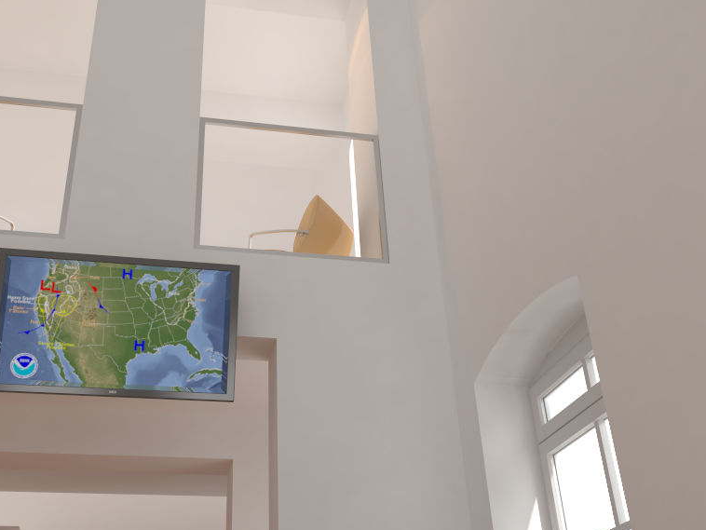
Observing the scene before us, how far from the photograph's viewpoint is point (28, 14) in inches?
308

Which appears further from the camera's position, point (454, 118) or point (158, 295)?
point (454, 118)

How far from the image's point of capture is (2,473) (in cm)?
849

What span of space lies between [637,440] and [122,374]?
2.78 metres

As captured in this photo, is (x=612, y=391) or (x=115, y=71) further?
(x=115, y=71)

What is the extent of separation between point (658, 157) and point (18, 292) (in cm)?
340

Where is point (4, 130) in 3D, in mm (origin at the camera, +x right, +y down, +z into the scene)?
(-2316, -891, 5390)

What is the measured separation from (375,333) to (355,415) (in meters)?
0.58

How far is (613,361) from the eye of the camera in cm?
345

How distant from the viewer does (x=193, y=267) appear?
4.87 metres

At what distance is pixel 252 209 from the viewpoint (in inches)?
218

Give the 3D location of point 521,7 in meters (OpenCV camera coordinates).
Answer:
(0.92, -1.42, 4.64)

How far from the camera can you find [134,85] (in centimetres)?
581

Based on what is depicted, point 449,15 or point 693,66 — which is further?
point 449,15

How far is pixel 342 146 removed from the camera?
5994mm

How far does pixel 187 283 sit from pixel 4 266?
40.9 inches

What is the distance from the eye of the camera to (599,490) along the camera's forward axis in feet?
15.5

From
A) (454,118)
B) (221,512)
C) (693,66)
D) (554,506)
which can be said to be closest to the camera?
(693,66)

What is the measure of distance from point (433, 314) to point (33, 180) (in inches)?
108

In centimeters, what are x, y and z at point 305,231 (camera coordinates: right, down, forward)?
(-32, -22, 555)

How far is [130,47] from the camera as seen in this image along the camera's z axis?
5977 mm

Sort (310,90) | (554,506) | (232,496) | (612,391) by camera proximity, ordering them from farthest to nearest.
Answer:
(310,90)
(232,496)
(554,506)
(612,391)

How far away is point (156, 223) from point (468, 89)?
2180 millimetres
